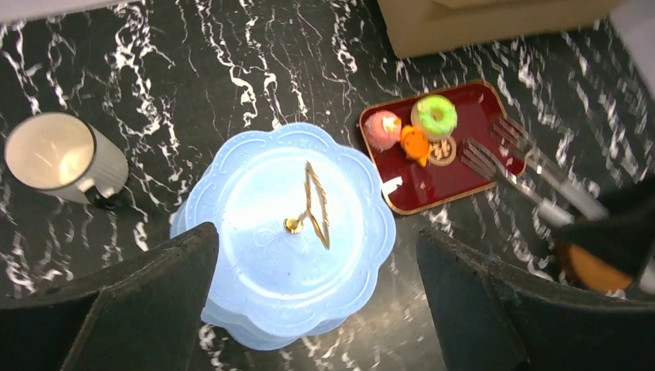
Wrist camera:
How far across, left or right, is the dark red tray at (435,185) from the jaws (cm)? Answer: Roughly 17.4 cm right.
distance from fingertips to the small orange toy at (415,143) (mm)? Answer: roughly 375 mm
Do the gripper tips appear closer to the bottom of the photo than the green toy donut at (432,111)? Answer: Yes.
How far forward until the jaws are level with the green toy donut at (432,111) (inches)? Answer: Roughly 13.0 in.
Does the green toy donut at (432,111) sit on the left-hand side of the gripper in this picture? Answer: No.
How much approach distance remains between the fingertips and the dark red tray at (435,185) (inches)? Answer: Roughly 9.6 in ahead of the tips.
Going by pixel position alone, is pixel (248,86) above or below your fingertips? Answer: In the photo, pixel (248,86) is above the fingertips.
